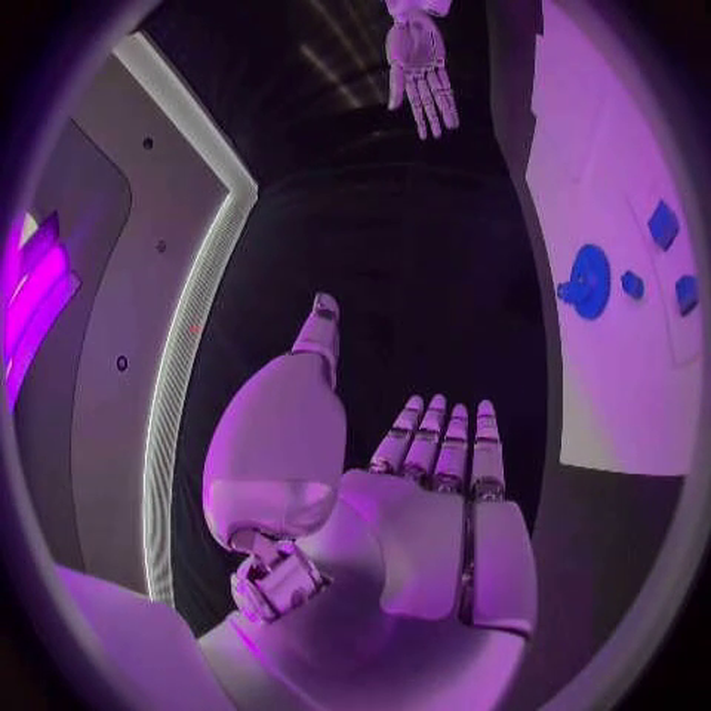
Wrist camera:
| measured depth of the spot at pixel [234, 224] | 1229 mm |
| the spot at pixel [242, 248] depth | 1236 mm |
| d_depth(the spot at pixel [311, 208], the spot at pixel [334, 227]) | 139 mm |
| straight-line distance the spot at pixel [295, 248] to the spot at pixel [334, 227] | 224 mm |
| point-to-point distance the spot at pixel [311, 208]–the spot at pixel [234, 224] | 721 mm |
